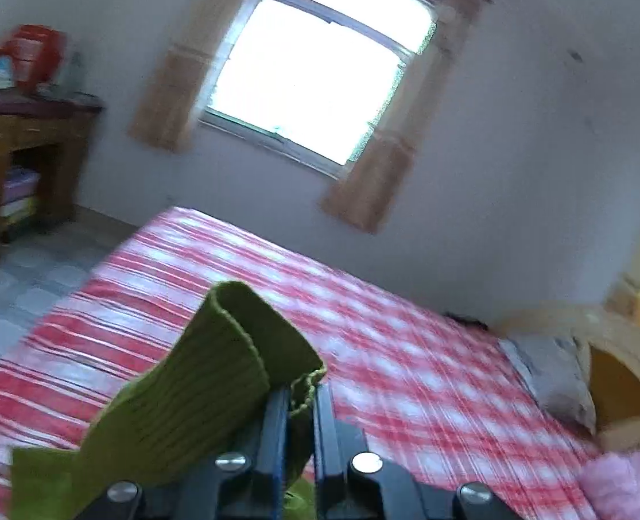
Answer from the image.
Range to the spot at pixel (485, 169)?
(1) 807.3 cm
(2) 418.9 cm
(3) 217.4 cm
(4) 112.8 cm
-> (3)
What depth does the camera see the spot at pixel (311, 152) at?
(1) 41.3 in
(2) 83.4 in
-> (2)
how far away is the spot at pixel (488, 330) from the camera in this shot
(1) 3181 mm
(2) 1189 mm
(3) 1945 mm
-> (3)
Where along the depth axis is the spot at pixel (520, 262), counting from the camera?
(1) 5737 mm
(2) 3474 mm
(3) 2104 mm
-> (3)
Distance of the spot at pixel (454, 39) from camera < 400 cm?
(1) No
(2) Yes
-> (2)
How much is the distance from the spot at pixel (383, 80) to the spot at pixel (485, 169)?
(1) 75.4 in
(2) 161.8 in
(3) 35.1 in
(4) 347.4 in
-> (3)
